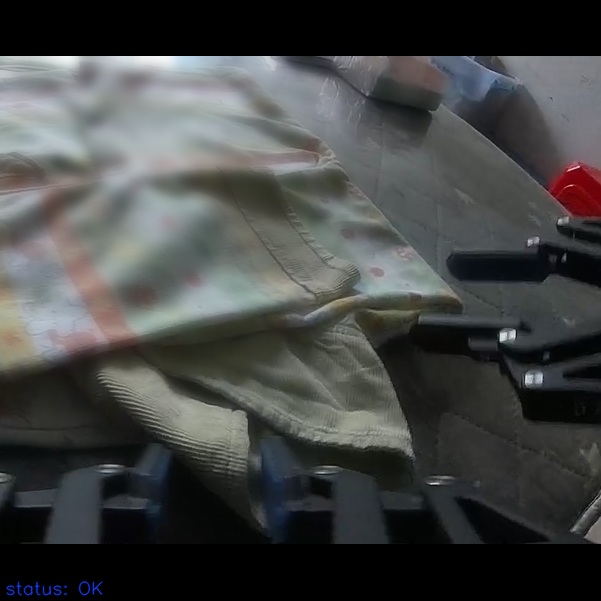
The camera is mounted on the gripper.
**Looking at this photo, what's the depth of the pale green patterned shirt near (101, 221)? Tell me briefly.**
About 22.6 centimetres from the camera.

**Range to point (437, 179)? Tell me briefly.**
Around 46.8 centimetres.

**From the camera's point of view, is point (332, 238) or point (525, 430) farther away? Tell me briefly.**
The farther one is point (332, 238).

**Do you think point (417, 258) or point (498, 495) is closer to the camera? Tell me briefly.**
That's point (498, 495).

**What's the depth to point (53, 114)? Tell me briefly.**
Approximately 32.5 centimetres.

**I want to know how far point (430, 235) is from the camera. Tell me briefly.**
Around 37.4 centimetres.

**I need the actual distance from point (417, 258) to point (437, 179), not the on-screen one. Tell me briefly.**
Roughly 18.8 centimetres.

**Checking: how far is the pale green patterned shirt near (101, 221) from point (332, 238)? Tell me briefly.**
About 13.7 centimetres, straight-line.

